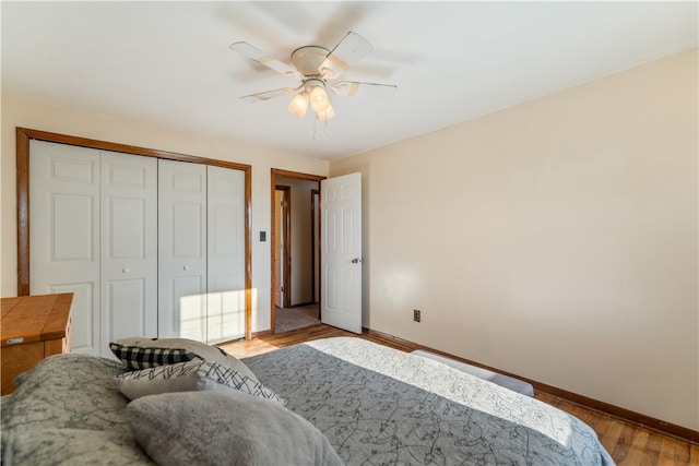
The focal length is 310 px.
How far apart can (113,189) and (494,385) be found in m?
3.34

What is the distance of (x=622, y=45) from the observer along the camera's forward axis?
1.80 m

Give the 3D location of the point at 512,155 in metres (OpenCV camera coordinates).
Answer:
(1.36, -0.64, 2.62)

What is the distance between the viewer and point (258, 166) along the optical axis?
379cm

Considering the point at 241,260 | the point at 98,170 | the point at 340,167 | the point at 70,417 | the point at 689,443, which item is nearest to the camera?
the point at 70,417

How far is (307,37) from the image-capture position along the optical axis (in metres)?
1.71

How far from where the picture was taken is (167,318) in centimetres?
316

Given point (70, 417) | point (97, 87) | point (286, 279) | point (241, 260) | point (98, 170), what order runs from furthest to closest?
1. point (286, 279)
2. point (241, 260)
3. point (98, 170)
4. point (97, 87)
5. point (70, 417)

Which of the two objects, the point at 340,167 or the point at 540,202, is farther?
the point at 340,167

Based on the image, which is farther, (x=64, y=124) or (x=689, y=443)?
(x=64, y=124)

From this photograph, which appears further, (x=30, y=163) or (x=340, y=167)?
(x=340, y=167)

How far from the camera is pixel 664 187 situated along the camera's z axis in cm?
193

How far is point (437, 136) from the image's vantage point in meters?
3.18

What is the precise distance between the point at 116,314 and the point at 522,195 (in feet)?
12.2

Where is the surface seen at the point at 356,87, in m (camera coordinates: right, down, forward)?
(0.04, -0.89, 1.93)

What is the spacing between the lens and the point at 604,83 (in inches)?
84.4

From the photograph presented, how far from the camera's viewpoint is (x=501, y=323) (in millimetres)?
2684

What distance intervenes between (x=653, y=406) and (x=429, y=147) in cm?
259

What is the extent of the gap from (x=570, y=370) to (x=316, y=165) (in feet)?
11.6

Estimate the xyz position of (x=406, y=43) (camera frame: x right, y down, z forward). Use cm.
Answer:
(32, -106, 175)

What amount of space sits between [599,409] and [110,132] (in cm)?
448

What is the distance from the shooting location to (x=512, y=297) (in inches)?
103

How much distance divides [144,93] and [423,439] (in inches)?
110
